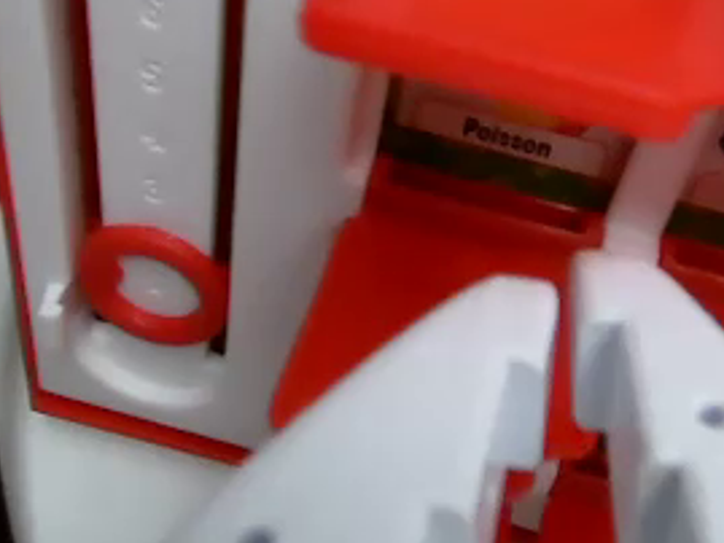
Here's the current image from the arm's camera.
distance from the Poisson label at (510, 141) to the spot at pixel (488, 170) (millimeters)	5
the spot at pixel (539, 60) range from camera (millimeters)	50
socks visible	nope
